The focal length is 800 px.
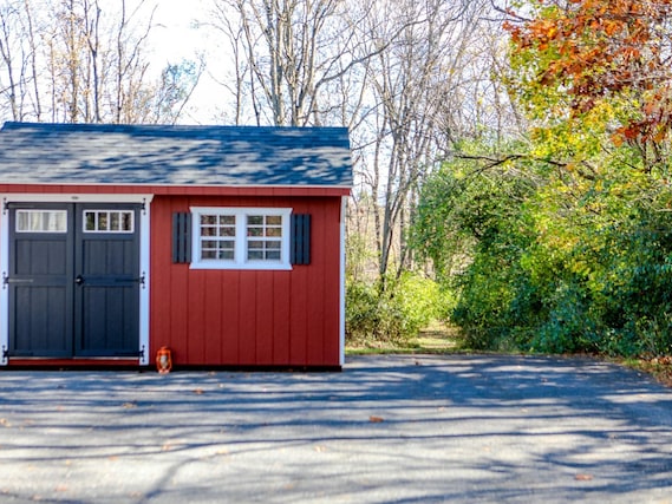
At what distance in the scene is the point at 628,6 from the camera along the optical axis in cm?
871

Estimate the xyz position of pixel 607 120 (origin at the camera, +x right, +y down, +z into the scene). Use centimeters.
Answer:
(403, -195, 1196)

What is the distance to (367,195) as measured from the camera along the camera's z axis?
27633mm

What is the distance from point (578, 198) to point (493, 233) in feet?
16.2

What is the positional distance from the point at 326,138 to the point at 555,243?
197 inches

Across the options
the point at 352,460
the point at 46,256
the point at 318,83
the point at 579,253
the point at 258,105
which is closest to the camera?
the point at 352,460

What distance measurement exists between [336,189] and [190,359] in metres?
2.80

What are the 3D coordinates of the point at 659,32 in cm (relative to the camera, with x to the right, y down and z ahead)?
(393, -267, 978)

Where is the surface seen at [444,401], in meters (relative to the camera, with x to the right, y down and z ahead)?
(1.07, 1.48, 7.94)

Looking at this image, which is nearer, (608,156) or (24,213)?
(24,213)

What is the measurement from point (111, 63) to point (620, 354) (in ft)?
61.3

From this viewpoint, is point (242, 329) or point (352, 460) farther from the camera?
point (242, 329)

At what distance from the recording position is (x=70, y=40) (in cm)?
2387

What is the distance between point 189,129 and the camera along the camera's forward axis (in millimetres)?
11642

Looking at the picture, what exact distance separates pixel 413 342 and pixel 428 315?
64.0 inches

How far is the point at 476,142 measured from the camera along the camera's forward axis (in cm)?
1821

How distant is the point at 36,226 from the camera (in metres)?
10.0

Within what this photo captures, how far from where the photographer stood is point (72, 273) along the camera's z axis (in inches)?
393

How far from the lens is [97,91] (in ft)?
78.7

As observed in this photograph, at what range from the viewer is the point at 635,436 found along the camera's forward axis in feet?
21.3

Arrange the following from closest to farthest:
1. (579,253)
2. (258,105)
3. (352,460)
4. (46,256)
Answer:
(352,460)
(46,256)
(579,253)
(258,105)

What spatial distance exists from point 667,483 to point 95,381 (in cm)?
626

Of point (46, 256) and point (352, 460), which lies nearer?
point (352, 460)
